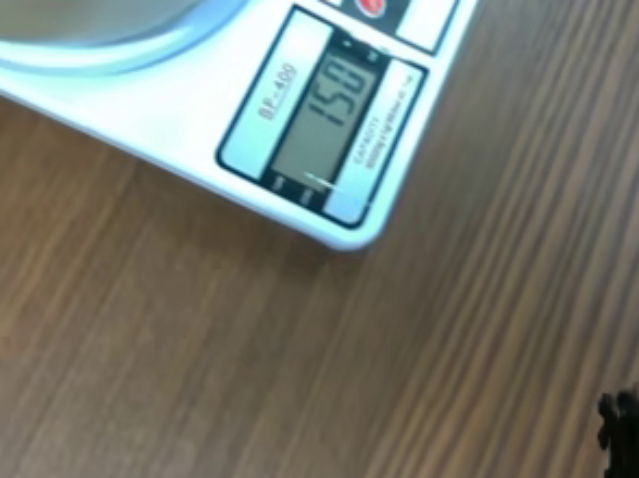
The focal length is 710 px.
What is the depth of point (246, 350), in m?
0.246
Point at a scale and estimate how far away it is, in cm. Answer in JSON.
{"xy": [274, 96], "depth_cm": 25.0}
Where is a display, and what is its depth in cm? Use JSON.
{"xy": [307, 161], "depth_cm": 24.6}
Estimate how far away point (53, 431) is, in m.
0.236
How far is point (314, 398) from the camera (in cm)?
24.2
